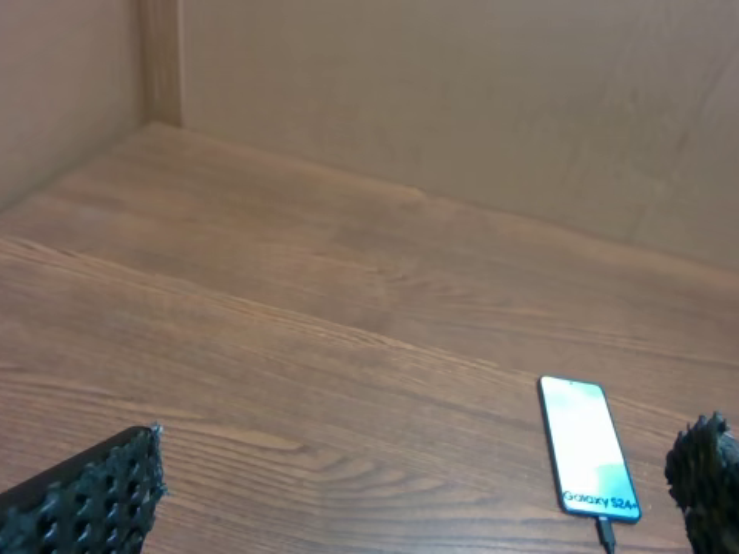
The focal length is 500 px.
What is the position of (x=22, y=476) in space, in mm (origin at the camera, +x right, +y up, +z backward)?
(-269, -155, -404)

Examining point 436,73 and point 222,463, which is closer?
point 222,463

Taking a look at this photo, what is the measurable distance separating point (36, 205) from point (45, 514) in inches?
28.54

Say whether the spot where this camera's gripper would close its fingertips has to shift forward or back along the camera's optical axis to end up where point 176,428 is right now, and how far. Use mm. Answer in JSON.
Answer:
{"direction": "forward", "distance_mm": 359}

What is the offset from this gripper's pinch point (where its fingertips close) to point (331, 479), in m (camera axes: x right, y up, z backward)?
(-0.037, -0.142, -0.340)

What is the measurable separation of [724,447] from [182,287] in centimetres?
58.6

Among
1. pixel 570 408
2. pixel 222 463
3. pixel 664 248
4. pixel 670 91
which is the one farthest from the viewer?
pixel 664 248

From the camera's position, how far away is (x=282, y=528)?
0.398 m

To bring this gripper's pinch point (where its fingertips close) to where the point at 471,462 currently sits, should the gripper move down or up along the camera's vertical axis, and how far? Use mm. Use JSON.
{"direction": "down", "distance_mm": 142}

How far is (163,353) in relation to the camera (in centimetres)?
51.6

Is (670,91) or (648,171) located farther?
(648,171)

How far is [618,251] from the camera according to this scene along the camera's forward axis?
2.670ft

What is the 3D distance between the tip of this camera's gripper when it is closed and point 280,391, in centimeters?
42.3

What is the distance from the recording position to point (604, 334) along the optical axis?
2.107ft

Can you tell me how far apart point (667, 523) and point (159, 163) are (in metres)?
0.812

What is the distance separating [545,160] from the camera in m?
0.801

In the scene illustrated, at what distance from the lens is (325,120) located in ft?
2.779

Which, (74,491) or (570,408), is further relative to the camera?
(570,408)

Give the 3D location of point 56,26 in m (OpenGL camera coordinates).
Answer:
(-0.419, 0.336, -0.696)

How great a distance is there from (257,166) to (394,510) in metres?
0.604

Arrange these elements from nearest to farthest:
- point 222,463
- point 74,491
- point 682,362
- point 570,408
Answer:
1. point 74,491
2. point 222,463
3. point 570,408
4. point 682,362

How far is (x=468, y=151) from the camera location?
82.2cm

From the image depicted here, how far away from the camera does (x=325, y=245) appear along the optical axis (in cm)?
70.2

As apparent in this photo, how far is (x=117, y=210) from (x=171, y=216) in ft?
0.227

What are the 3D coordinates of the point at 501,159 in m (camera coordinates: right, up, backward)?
(0.219, 0.195, -0.816)

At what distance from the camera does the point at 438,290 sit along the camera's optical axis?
0.662m

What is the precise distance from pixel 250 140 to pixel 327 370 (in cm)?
53.0
